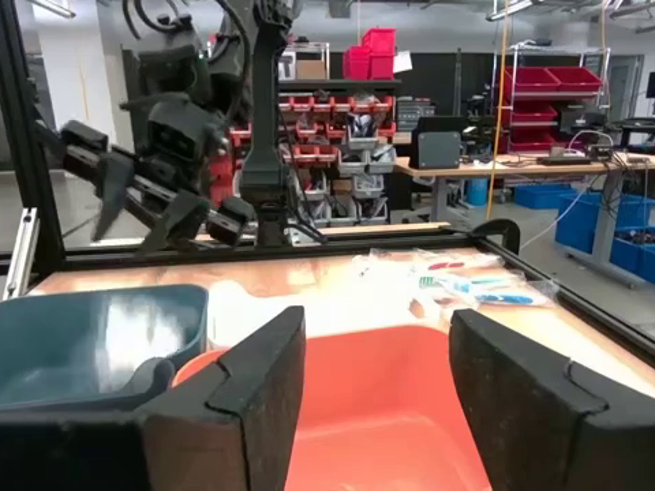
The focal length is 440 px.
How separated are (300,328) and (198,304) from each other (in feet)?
1.19

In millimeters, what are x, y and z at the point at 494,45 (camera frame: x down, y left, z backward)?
(-2021, -1693, -4429)

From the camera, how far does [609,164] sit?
249.0 centimetres

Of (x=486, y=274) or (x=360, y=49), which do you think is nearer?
(x=486, y=274)

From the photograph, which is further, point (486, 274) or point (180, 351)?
point (486, 274)

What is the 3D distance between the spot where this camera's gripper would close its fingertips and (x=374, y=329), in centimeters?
26.1

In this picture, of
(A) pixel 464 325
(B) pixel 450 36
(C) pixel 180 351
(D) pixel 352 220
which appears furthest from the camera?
(B) pixel 450 36

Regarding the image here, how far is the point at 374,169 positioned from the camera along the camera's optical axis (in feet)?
7.57

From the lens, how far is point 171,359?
12.58 inches

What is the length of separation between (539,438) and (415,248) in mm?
773

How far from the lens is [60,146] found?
0.38 metres

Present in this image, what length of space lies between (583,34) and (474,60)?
4.721 feet

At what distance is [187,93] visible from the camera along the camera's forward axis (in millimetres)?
425

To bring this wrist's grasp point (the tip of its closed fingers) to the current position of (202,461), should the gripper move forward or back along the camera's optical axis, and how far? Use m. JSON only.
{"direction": "back", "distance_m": 0.063}

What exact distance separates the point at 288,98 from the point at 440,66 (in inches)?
92.65

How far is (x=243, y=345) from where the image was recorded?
82 mm

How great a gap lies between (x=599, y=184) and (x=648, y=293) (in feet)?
2.66

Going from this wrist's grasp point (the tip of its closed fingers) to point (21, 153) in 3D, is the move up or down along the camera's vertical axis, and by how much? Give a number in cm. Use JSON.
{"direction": "up", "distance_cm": 16.1}

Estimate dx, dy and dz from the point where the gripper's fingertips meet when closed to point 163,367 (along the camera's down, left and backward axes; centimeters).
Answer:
(6.6, 12.6, -19.9)

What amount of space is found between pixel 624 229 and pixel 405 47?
2659 mm

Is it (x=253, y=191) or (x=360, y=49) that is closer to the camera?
(x=253, y=191)

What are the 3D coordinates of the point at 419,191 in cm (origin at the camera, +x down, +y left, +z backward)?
(-35.6, -61.1, -291.9)

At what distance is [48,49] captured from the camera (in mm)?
4346

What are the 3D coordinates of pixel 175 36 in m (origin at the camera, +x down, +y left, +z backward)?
(-0.203, 0.147, -0.427)

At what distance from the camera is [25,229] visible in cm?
69.8

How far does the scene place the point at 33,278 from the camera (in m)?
0.73

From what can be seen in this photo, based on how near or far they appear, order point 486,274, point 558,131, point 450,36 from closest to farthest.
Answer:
point 486,274
point 558,131
point 450,36
